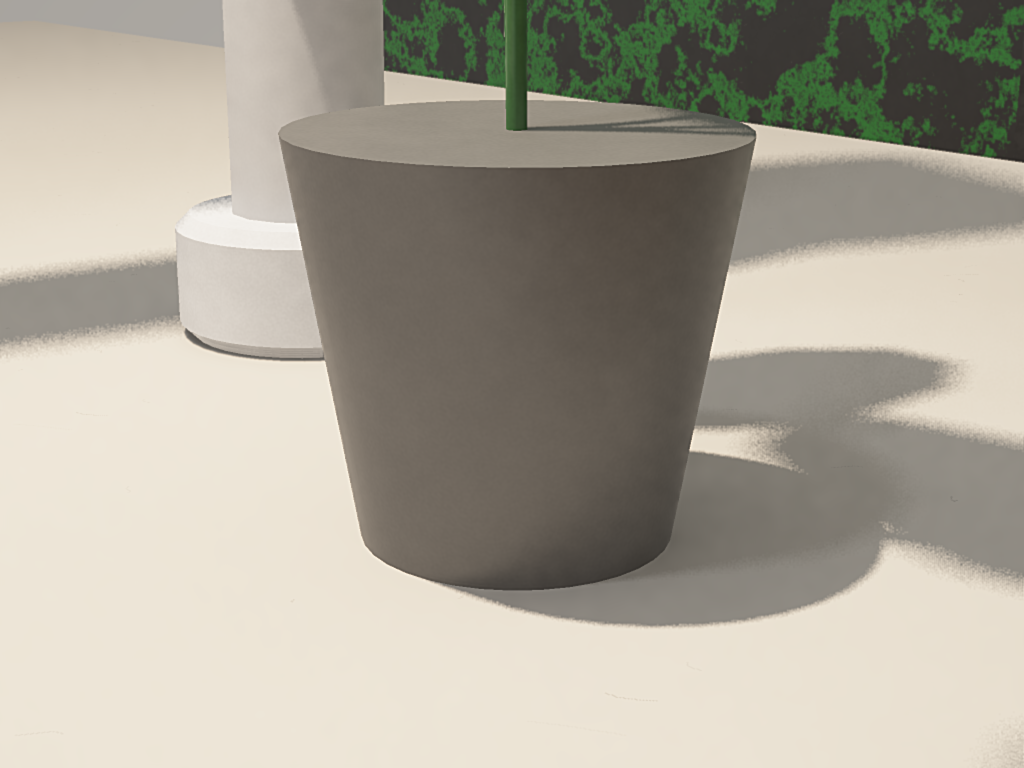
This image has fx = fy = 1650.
3D dist the point at (716, 402) to the point at (357, 379)	140 mm.
the point at (388, 101) depth from viewpoint	992 mm.
the point at (558, 121) or the point at (716, 402) farther away	The point at (716, 402).
the point at (558, 121) → the point at (409, 229) length	57 mm.
which farther the point at (913, 113) or the point at (409, 229)	The point at (913, 113).
the point at (388, 101) distance from the point at (913, 113)	2688 mm.
the point at (309, 341) depth from viewpoint	446 mm.
